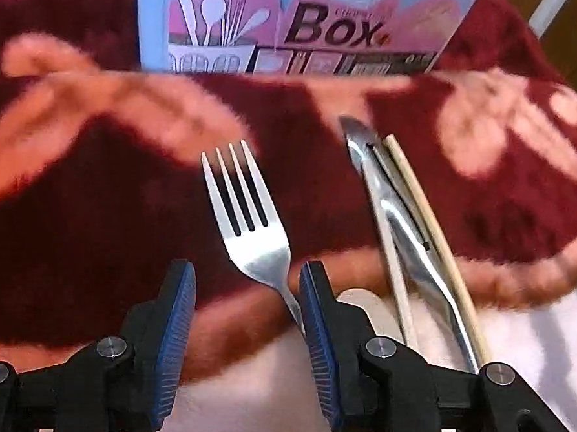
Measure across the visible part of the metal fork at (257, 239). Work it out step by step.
True size ≈ 2.3 cm
Edges: (227, 251), (283, 229)
Apparent size = √((283 − 227)² + (251 − 229)²) = 60 px
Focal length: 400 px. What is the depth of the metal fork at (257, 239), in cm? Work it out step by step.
Distance from the camera = focal length × true size / apparent size = 400 × 2.3 / 60 = 15.3 cm
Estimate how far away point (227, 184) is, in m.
0.157
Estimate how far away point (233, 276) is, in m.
0.141
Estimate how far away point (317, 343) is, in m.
0.088
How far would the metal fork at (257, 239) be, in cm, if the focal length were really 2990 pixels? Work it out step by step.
Distance from the camera = focal length × true size / apparent size = 2990 × 2.3 / 60 = 114.6 cm
